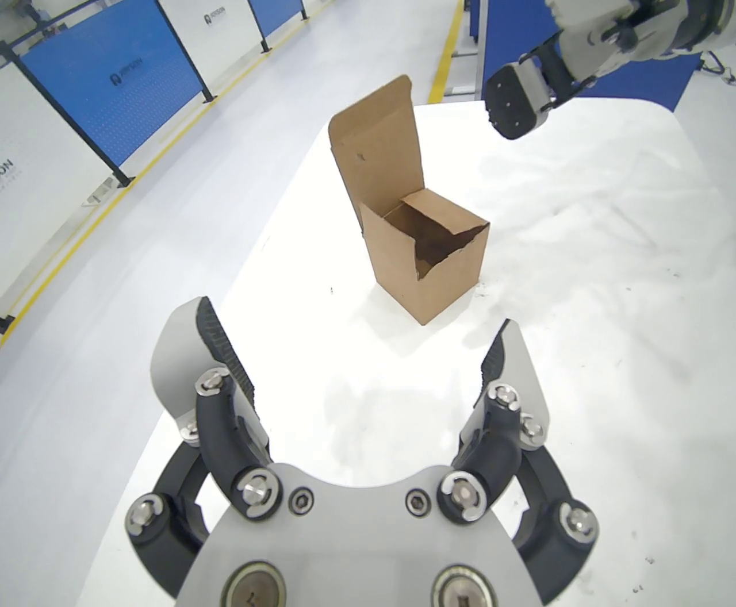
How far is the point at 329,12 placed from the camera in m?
3.708

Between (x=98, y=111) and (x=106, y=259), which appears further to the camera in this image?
(x=98, y=111)

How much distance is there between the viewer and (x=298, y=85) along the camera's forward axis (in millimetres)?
2492

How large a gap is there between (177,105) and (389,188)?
10.888ft

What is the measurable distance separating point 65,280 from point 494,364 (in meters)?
2.492

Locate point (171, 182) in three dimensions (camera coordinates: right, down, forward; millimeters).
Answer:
(-1407, -970, 2011)

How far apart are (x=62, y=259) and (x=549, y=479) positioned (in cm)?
276.9

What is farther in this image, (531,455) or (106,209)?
(106,209)

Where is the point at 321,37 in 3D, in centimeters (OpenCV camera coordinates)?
(-44.9, -333.3, 316.8)

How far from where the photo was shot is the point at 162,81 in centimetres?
227.4

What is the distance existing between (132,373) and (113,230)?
1284 mm

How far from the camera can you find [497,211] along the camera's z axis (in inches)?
13.39

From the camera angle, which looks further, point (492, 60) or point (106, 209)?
point (106, 209)

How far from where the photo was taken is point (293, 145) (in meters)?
1.918

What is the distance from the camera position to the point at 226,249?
1.471m

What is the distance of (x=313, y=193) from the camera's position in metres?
0.438

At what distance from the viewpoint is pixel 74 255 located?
1.781m
